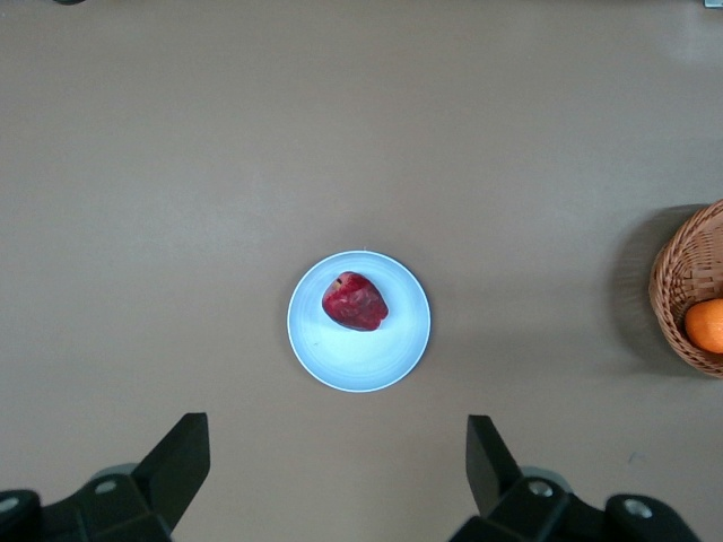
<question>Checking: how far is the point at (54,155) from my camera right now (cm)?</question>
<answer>62.7</answer>
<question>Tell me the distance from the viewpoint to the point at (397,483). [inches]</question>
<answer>25.7</answer>
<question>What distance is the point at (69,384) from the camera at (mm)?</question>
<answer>648</answer>
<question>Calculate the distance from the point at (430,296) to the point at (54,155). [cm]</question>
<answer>58.1</answer>
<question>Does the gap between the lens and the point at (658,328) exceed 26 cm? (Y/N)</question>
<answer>Y</answer>
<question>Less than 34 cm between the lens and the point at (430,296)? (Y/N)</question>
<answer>N</answer>
